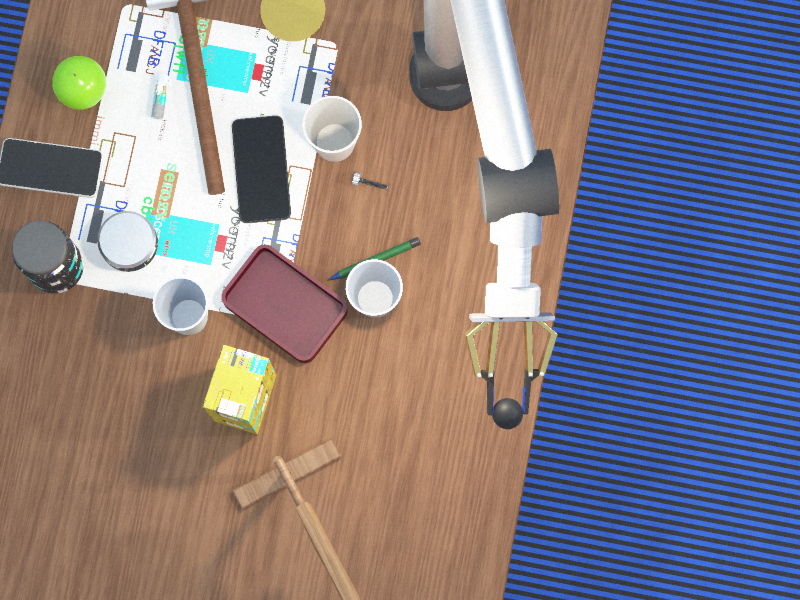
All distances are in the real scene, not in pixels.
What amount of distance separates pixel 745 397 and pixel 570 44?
3.332 ft

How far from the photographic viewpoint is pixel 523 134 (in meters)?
2.40

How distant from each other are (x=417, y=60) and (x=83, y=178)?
526 millimetres

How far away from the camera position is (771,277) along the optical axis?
3735mm

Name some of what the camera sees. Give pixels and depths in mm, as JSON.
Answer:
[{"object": "tray", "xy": [284, 303], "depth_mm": 2873}]

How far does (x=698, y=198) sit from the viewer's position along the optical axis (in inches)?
148.17

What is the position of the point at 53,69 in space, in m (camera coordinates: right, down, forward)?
(-0.516, -0.343, 2.943)

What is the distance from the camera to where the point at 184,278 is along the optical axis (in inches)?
109.13

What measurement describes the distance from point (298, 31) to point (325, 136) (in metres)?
0.17

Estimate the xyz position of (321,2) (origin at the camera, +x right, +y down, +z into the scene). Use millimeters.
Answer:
(-117, -445, 2954)

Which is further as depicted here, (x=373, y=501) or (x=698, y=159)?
(x=698, y=159)

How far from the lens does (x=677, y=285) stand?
3.73 metres

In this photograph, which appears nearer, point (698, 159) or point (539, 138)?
point (539, 138)

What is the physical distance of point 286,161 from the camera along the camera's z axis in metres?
2.91

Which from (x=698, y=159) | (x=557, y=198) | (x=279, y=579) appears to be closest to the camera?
(x=557, y=198)

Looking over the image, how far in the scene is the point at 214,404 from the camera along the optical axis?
8.808 ft

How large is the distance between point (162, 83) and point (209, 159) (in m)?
0.14

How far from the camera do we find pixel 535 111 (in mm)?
2927
